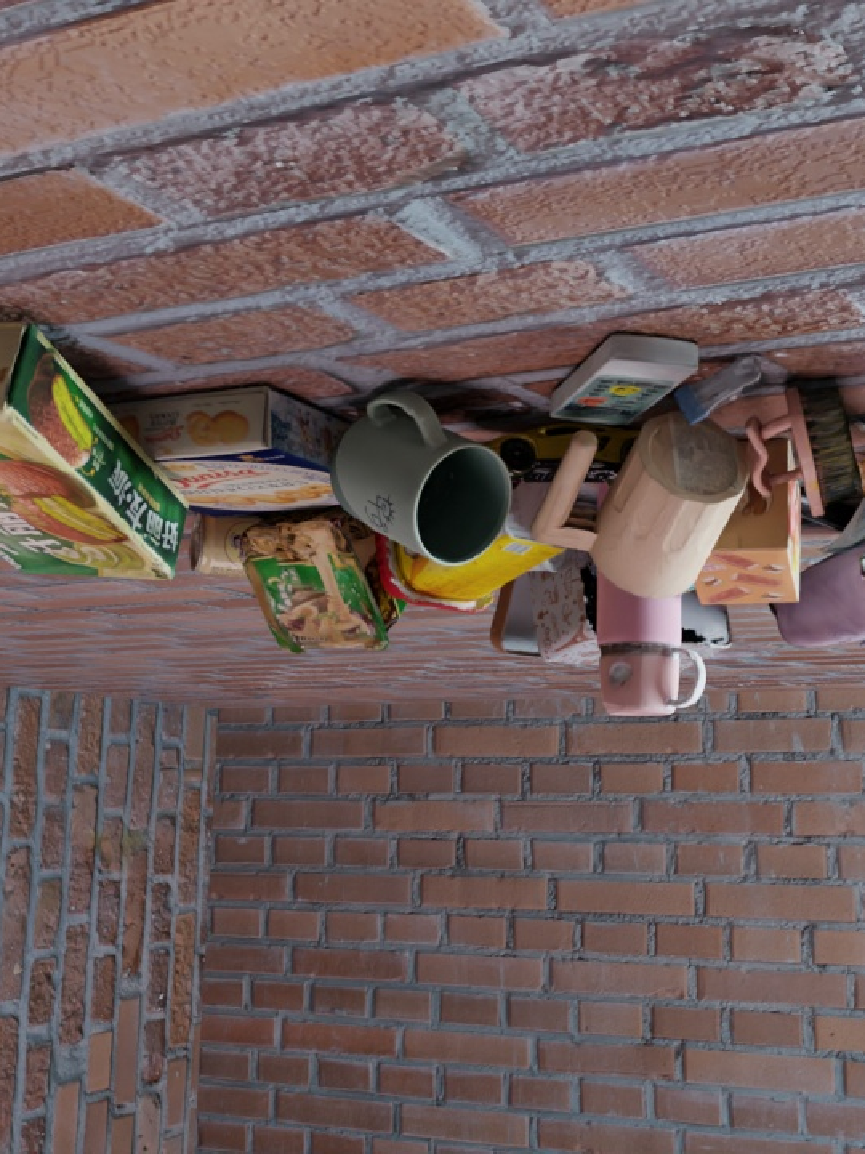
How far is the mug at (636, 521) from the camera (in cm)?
98.2
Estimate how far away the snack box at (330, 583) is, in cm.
118.8
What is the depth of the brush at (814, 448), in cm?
98.3
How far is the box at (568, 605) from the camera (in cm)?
136.8
